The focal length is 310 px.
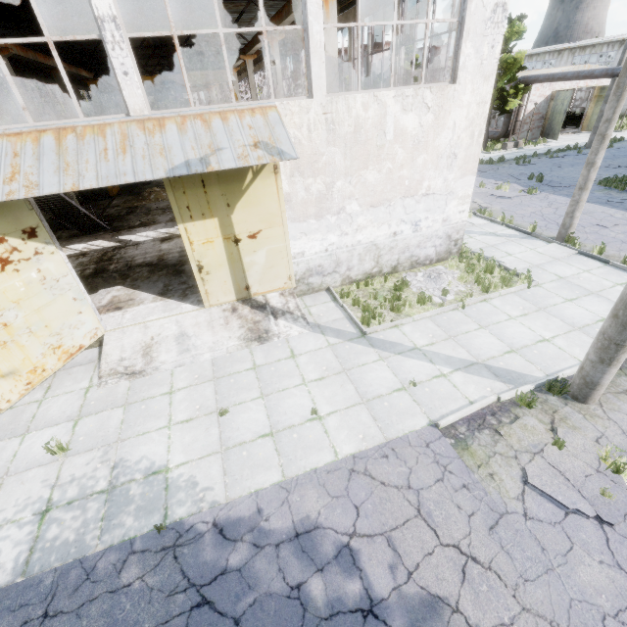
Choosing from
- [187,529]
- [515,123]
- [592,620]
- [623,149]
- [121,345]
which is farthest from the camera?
[515,123]

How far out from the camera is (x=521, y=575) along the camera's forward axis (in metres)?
4.16

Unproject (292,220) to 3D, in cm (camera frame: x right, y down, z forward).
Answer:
(-60, -265, 898)

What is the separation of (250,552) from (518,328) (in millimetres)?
7906

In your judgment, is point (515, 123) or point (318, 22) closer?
point (318, 22)

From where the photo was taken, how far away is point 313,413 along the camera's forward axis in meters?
6.53

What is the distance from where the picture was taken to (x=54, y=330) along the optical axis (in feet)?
24.8

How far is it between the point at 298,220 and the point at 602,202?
16213 mm

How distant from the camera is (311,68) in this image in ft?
23.8

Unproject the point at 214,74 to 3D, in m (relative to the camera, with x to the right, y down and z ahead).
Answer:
(-7.13, -17.11, 22.48)

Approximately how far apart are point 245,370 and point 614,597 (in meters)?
7.00

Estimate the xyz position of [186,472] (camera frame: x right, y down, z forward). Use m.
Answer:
(-2.31, 2.90, 5.71)

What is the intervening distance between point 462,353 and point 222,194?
23.6 ft

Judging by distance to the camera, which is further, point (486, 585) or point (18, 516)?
point (18, 516)

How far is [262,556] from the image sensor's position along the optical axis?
15.0ft

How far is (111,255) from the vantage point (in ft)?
45.3

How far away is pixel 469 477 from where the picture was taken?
524 cm

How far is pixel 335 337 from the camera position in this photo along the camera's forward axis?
8531 millimetres

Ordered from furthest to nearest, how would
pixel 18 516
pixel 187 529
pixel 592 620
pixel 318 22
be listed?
pixel 318 22 > pixel 18 516 > pixel 187 529 > pixel 592 620

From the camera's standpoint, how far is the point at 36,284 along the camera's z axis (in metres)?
7.09

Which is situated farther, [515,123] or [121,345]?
[515,123]

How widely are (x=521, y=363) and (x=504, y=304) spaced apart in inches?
100

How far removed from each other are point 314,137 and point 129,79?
4.12 metres
